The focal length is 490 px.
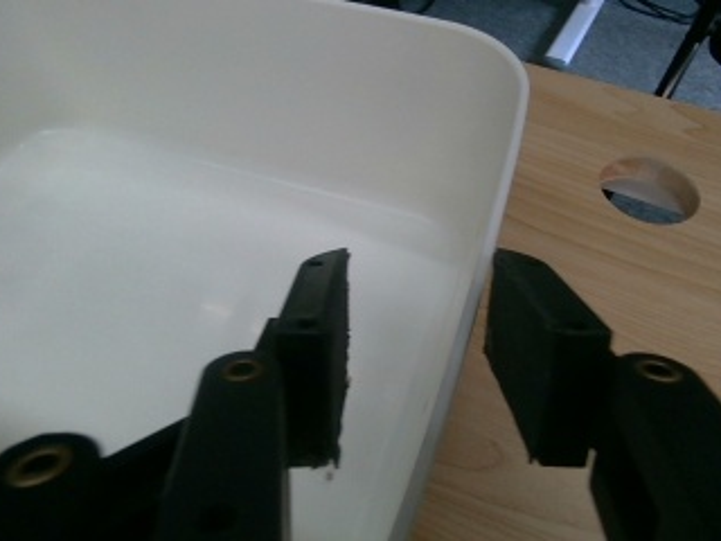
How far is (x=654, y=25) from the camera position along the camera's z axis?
145.6 centimetres

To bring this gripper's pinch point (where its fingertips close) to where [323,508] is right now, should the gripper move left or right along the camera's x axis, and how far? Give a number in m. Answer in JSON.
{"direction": "left", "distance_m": 0.024}

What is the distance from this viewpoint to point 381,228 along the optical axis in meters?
0.237

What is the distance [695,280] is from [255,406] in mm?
227

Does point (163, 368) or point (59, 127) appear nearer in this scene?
point (163, 368)

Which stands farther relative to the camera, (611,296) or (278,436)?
(611,296)

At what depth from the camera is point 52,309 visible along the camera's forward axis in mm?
220

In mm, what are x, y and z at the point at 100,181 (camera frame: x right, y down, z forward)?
(-137, -47, 260)

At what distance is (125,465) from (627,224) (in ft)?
0.797

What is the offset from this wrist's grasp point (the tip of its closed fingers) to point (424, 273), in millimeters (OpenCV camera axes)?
(18, -5, 110)

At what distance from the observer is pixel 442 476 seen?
0.570 ft

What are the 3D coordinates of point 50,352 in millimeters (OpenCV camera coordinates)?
(-131, 35, 209)

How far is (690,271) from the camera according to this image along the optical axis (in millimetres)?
221

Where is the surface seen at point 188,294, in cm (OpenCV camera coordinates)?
(-7.7, 1.1, 22.1)

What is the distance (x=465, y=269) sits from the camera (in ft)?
0.720

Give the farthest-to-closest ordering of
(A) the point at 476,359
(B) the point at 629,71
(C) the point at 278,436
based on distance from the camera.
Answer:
(B) the point at 629,71 → (A) the point at 476,359 → (C) the point at 278,436

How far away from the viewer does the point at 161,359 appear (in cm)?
20.4

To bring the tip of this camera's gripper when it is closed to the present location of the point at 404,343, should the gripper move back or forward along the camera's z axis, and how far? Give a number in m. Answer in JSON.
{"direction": "forward", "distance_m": 0.091}

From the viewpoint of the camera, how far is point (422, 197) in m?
0.229

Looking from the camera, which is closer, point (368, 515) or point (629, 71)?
point (368, 515)

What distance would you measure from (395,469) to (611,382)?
0.396 feet

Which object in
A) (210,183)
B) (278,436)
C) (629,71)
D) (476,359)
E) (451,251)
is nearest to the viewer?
(278,436)

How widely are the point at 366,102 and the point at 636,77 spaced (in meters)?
1.408

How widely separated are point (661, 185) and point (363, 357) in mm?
196

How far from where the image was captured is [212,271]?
8.94 inches

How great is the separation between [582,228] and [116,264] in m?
0.225

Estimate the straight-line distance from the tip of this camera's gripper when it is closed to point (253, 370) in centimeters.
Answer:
5.0
